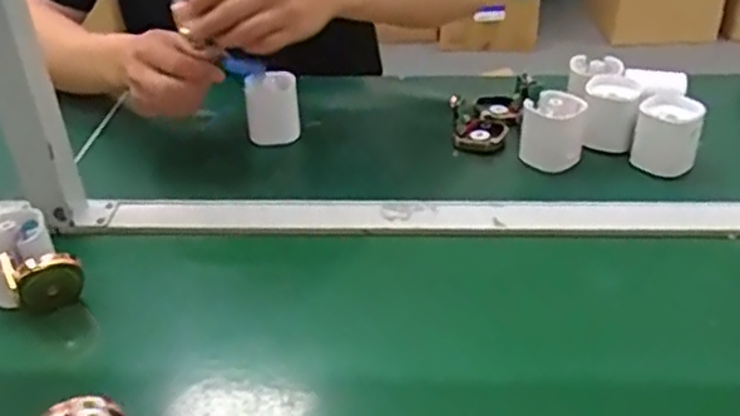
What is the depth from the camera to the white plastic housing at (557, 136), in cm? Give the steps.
Edge pixels: (553, 90), (553, 173)
Physical size across the line of sight ≈ 8.6 cm
Size in pixels = 173 − 90 = 83 px
Focal length ≈ 760 px
Depth = focal length × physical size ÷ size in pixels = 760 × 8.6 ÷ 83 = 78.7 cm
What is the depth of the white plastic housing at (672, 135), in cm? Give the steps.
Edge pixels: (675, 93), (658, 177)
Physical size across the line of sight ≈ 8.7 cm
Size in pixels = √((675 − 658)² + (177 − 93)²) = 86 px
Depth = focal length × physical size ÷ size in pixels = 760 × 8.7 ÷ 86 = 76.9 cm
